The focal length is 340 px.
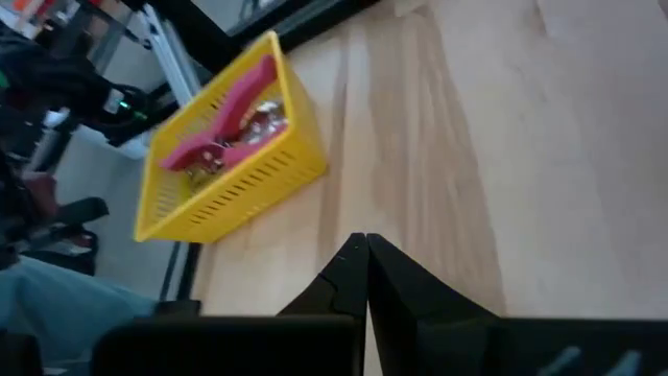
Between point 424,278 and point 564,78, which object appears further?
point 564,78

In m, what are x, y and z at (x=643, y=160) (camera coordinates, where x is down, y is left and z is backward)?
(-0.012, -0.128, -0.139)

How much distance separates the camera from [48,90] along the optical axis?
16.26 inches

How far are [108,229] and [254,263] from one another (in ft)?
7.91

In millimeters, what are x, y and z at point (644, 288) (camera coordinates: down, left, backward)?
(36, -114, -123)

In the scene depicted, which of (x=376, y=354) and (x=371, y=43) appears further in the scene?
(x=371, y=43)

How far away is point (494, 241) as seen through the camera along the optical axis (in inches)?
6.29

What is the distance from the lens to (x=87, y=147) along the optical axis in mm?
2552

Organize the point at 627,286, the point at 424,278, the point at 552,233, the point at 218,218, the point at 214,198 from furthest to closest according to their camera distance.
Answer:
the point at 218,218, the point at 214,198, the point at 552,233, the point at 627,286, the point at 424,278

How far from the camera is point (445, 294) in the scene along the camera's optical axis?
0.07 m

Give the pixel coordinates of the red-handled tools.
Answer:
(221, 133)

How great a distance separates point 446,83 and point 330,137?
0.294 feet

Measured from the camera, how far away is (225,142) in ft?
0.87

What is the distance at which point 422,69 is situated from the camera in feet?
0.76

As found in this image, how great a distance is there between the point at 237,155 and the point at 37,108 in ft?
1.16

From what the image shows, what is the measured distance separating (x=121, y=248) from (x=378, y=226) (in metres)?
2.20

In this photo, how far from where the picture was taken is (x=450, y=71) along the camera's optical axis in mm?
216

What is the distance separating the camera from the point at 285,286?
222 millimetres
